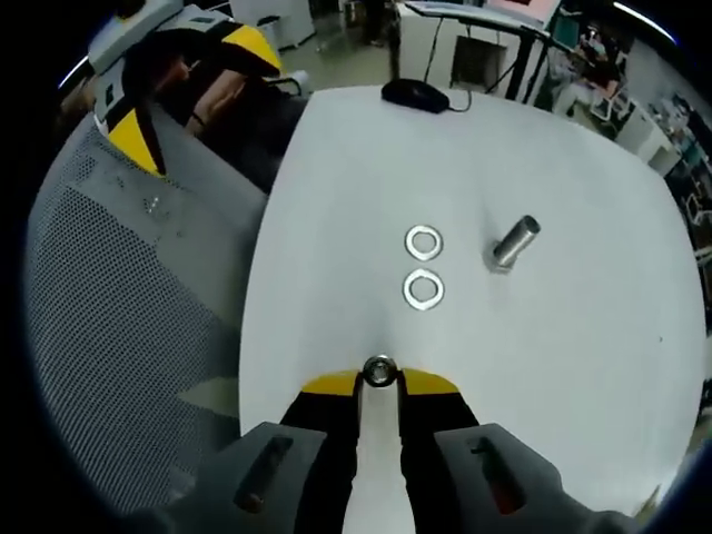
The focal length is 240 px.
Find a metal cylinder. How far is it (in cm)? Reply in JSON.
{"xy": [525, 230], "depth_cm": 14.4}
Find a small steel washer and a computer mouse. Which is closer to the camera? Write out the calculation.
Small steel washer: pixel (421, 228), depth ≈ 22.1 cm
Computer mouse: pixel (412, 94), depth ≈ 28.5 cm
Depths: 22.1 < 28.5
Answer: small steel washer
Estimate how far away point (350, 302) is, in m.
0.199
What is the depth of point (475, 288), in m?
0.197
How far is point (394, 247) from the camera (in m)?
0.216
